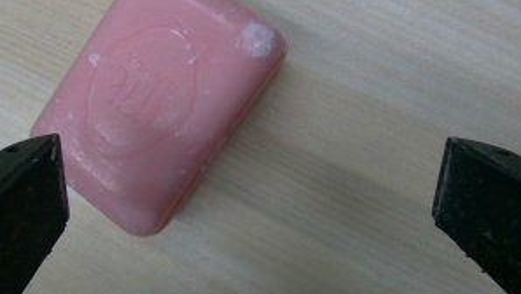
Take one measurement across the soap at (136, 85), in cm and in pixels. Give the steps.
True span ≈ 5.2 cm
Opposite edges: (84, 49), (221, 143)
Span in pixels = sqrt((221 - 84)^2 + (143 - 49)^2) = 166 px
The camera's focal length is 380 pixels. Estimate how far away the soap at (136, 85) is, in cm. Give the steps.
Depth = focal length * true span / span in pixels = 380 * 5.2 / 166 = 11.9 cm
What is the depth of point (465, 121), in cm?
12.6
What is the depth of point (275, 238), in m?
0.136
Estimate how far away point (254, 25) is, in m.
0.109
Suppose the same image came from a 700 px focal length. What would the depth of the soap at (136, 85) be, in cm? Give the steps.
Depth = focal length * true span / span in pixels = 700 * 5.2 / 166 = 21.9 cm
